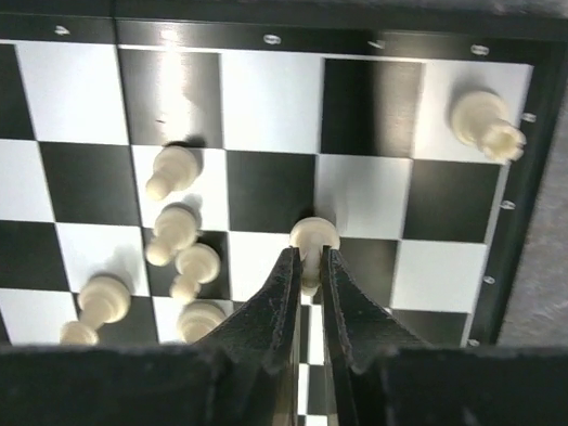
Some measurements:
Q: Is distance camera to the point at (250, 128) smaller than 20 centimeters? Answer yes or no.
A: Yes
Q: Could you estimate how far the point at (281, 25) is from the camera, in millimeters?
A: 139 millimeters, roughly.
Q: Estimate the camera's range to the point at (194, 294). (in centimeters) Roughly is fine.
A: The depth is 18 centimeters.
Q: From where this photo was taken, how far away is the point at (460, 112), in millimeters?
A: I'd say 142 millimeters.
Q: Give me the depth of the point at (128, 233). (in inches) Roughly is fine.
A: Estimated at 7 inches.
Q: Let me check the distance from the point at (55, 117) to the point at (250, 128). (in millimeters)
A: It's about 65 millimeters.
